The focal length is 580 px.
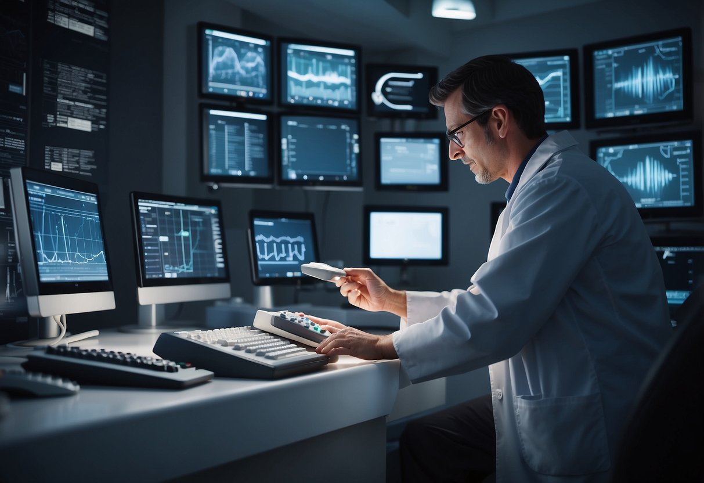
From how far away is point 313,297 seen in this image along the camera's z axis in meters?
3.09

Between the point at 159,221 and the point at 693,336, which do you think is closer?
the point at 693,336

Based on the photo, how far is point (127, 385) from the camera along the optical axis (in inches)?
39.8

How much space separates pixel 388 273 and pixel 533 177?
75.8 inches

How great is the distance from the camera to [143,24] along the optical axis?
92.5 inches

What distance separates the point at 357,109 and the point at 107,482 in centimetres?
209

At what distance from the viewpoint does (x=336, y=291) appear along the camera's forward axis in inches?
113

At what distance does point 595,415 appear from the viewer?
3.76ft

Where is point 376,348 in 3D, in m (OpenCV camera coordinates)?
(0.05, 0.23, 1.28)

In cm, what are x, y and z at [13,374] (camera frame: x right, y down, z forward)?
(-53, 21, 92)

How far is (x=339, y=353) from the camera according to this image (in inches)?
49.1

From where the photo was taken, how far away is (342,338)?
4.16 ft

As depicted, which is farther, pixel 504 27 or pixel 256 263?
pixel 504 27

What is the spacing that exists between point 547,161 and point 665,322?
440mm

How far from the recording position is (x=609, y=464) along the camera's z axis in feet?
3.71

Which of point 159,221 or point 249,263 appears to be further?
point 249,263

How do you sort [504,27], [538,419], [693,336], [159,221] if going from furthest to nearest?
[504,27] → [159,221] → [538,419] → [693,336]

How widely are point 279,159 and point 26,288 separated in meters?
1.28

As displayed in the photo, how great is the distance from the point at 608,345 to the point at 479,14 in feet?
7.93

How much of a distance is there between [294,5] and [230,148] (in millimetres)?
887

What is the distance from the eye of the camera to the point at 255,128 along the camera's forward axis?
2.41 m

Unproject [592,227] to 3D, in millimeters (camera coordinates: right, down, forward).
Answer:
(488, -28, 1183)

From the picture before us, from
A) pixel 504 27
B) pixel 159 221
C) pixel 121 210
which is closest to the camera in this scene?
pixel 159 221
